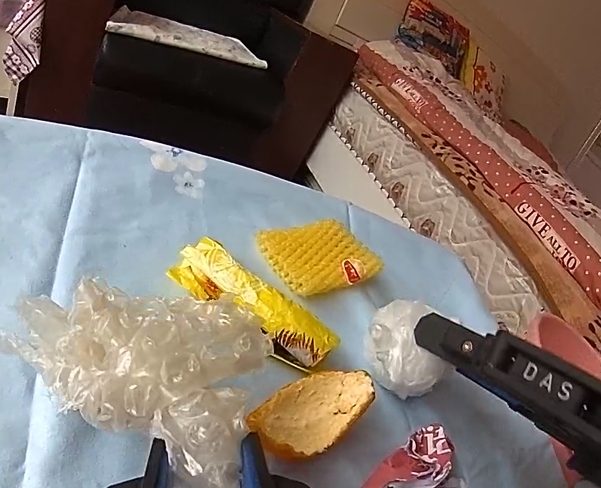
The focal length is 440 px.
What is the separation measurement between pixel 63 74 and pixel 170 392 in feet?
4.070

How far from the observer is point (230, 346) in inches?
5.43

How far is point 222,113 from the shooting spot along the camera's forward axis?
1290 millimetres

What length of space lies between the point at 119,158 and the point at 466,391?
11.46 inches

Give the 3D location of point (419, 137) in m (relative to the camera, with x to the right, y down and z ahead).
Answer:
(0.308, -0.279, 1.083)

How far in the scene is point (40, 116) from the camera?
3.654 feet

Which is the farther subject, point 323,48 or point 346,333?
point 323,48

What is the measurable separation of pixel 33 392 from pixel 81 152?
7.11 inches

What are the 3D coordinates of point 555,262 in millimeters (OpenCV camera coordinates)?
(495, 9, 752)

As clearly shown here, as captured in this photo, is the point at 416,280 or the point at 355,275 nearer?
the point at 355,275

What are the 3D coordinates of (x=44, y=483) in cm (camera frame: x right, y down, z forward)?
(-8.7, 8.1, 11.7)

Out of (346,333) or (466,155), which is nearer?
(346,333)

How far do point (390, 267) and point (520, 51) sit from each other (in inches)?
95.04

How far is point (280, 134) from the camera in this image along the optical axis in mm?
1409

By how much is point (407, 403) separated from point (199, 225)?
0.557 feet

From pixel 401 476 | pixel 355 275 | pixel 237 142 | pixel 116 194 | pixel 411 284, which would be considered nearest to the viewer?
pixel 401 476

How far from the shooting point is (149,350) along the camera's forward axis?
0.124 m

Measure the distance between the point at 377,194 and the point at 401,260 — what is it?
852 millimetres

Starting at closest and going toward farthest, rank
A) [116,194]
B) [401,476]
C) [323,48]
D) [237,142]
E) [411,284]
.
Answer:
[401,476] → [116,194] → [411,284] → [323,48] → [237,142]

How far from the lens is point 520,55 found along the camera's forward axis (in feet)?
6.959

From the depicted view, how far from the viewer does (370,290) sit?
31.9 cm

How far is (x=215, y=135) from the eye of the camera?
133.5 centimetres

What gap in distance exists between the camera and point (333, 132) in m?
1.433
